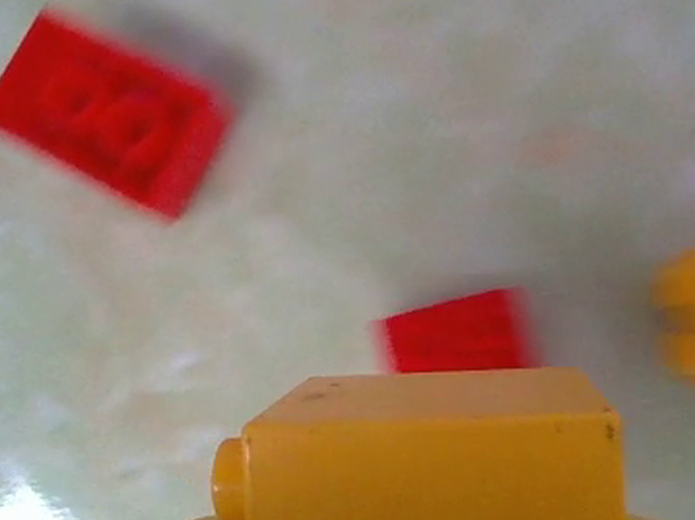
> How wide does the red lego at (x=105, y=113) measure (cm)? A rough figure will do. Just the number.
3
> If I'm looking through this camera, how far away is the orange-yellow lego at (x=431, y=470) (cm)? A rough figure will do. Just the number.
7
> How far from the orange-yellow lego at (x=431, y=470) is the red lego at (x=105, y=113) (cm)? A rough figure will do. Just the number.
14
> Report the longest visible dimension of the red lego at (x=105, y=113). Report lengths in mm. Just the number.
51
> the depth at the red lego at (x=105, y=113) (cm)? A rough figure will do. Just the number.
18
